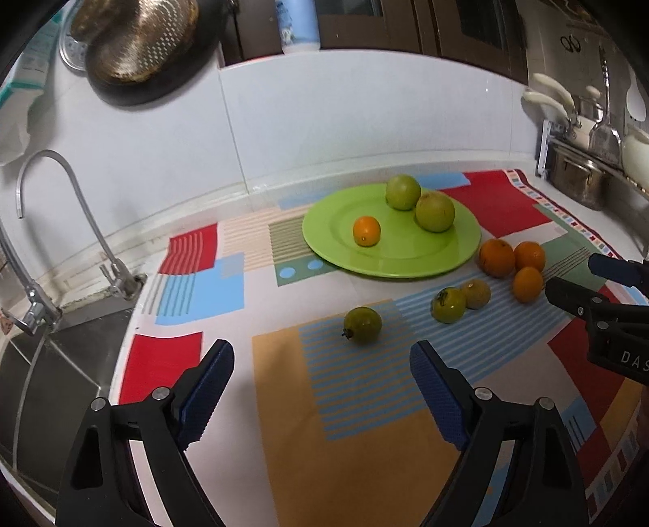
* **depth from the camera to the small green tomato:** 17.4 centimeters.
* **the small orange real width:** 3.1 centimeters.
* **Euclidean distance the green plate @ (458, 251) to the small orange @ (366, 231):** 10.1 centimeters.
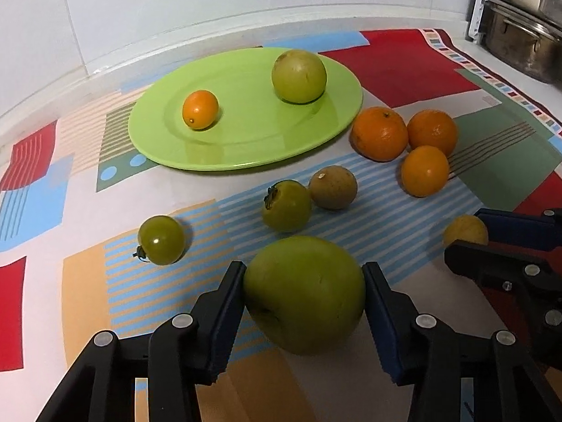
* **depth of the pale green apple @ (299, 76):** 21.8 centimeters.
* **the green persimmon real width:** 2.7 centimeters.
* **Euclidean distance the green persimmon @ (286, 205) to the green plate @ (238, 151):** 6.5 centimeters.
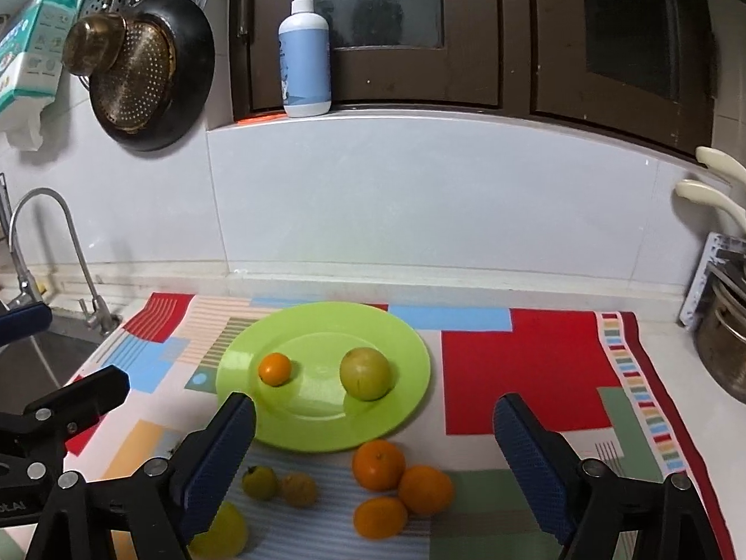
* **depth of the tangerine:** 32.2 centimeters.
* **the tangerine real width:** 3.5 centimeters.
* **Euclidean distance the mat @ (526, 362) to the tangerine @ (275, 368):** 26.9 centimeters.
